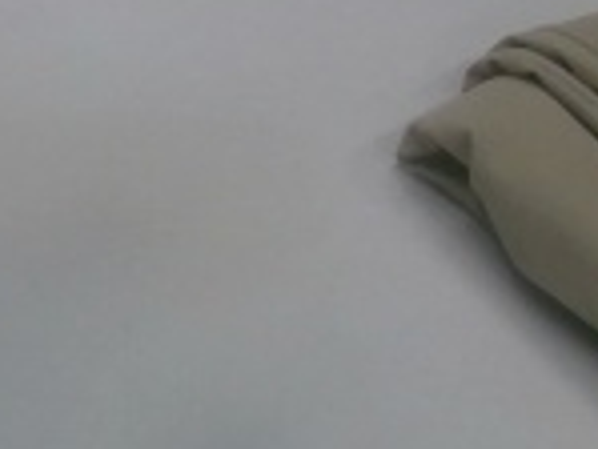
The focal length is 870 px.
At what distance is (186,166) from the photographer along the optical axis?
0.762ft

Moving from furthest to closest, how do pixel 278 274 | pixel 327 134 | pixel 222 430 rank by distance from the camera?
pixel 327 134
pixel 278 274
pixel 222 430

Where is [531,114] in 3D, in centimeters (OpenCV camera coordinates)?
(6.3, -3.0, 25.4)

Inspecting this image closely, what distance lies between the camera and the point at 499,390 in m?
0.206

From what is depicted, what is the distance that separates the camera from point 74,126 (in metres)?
0.233

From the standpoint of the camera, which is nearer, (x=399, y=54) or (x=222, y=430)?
(x=222, y=430)

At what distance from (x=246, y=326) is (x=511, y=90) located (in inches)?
4.42

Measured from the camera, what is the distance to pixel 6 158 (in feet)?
0.715

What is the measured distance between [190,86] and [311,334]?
9.3cm

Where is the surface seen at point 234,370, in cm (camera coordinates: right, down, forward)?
(-1.5, 3.2, 19.1)

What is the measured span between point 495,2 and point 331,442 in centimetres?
20.7

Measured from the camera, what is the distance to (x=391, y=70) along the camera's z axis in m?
0.287

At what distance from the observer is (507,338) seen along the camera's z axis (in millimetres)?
218

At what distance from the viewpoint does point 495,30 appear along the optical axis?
0.320 metres

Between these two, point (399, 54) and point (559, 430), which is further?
point (399, 54)

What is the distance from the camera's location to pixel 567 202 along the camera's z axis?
23.1 cm

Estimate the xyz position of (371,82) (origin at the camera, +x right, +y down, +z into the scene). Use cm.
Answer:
(2.1, -4.4, 28.0)

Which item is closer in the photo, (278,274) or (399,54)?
(278,274)

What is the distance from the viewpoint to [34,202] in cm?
21.0

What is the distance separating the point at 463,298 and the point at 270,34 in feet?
0.372

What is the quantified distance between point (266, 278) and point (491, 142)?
0.242ft

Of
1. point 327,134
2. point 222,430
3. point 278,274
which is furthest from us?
point 327,134

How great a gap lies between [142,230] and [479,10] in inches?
6.80
